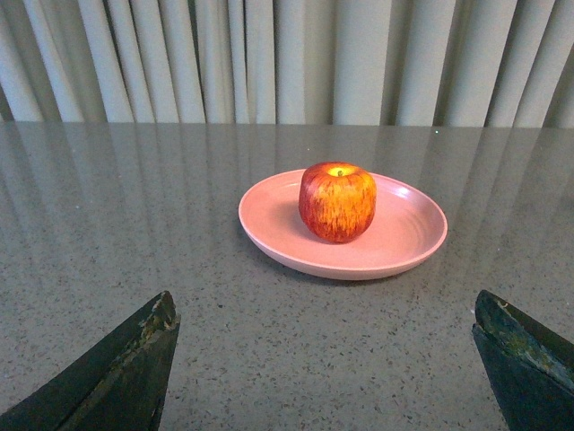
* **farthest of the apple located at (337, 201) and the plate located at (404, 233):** The plate
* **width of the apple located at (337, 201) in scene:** 67 millimetres
